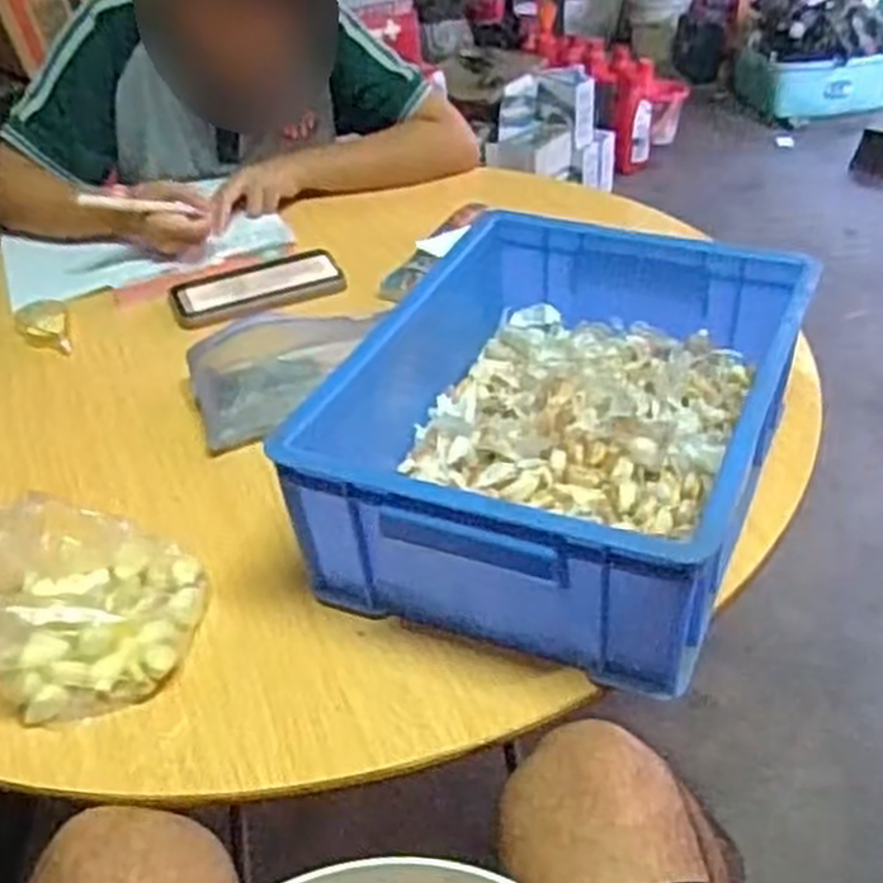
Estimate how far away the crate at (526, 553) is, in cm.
65.3
